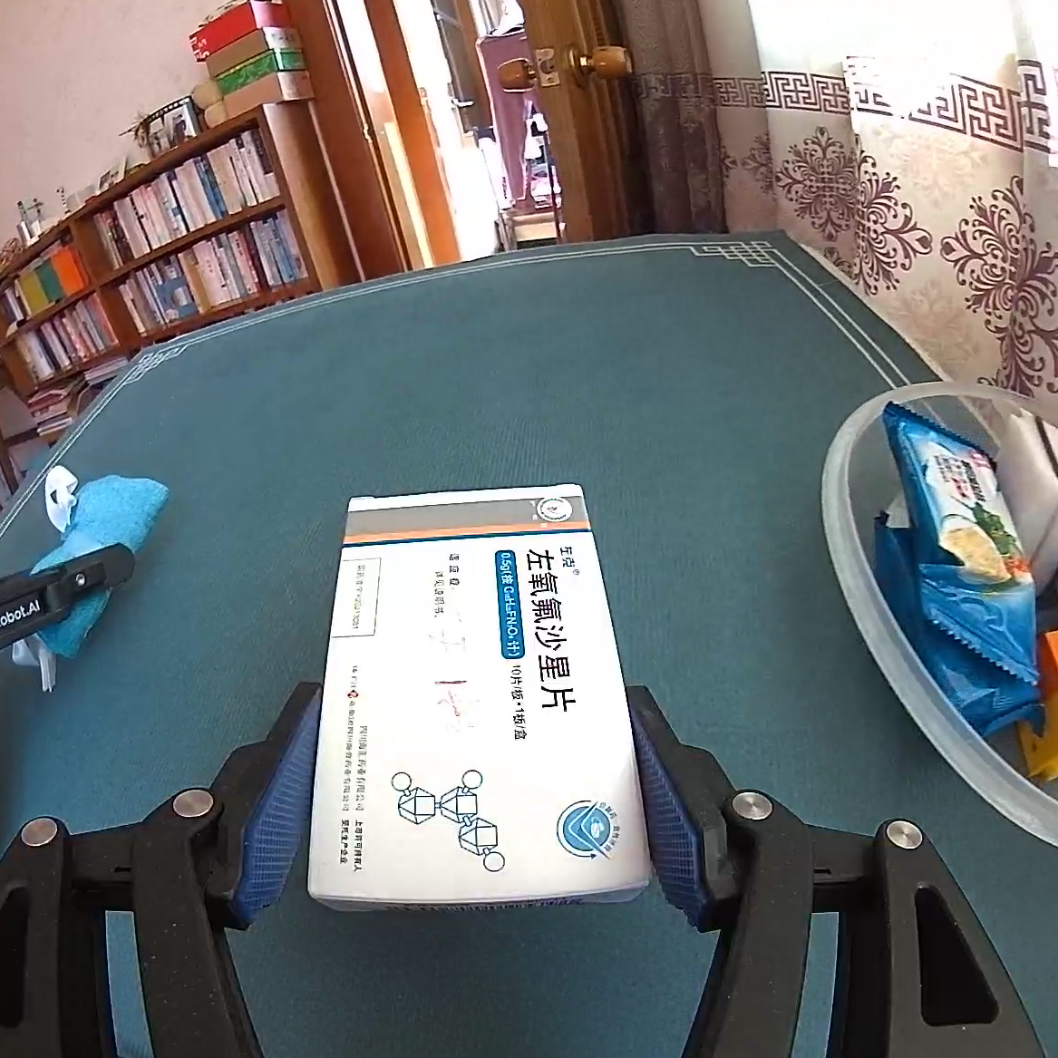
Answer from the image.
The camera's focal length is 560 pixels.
breadth of the white medicine box at pixel (476, 753) ... 61 millimetres
camera depth of the white medicine box at pixel (476, 753) ... 100 millimetres
